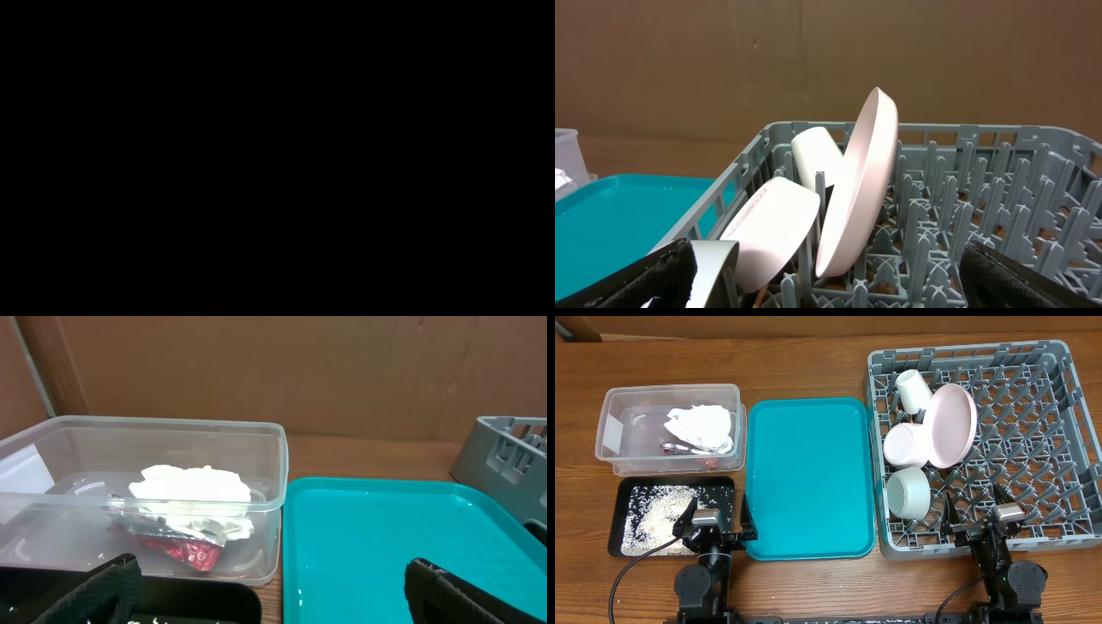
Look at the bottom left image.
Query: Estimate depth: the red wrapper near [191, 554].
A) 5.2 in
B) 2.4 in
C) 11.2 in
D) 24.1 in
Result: C
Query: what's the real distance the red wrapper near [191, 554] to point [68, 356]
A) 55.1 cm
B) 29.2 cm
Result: A
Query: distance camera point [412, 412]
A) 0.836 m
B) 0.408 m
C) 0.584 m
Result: C
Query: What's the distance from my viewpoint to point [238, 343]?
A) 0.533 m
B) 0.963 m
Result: A
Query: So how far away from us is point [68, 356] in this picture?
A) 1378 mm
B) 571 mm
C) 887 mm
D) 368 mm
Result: B
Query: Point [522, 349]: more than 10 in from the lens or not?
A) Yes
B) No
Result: A
